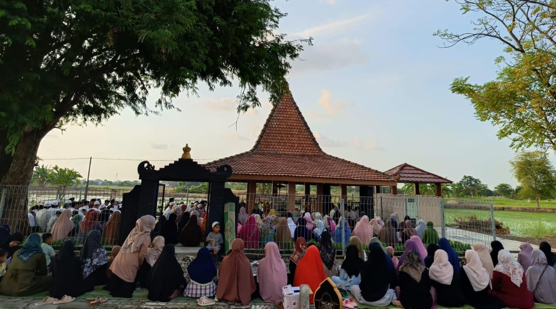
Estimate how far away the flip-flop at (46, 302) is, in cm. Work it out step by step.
Edges: (35, 303), (58, 300)
True size ≈ 38.4 cm
Size in pixels = sqrt((58 - 35)^2 + (303 - 300)^2) = 23 px
Focal length ≈ 280 px
Depth = focal length * true size / size in pixels = 280 * 38.4 / 23 = 467.5 cm
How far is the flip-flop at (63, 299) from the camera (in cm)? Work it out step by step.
Edges: (52, 302), (75, 298)
True size ≈ 38.1 cm
Size in pixels = sqrt((75 - 52)^2 + (302 - 298)^2) = 23 px
Depth = focal length * true size / size in pixels = 280 * 38.1 / 23 = 463.8 cm
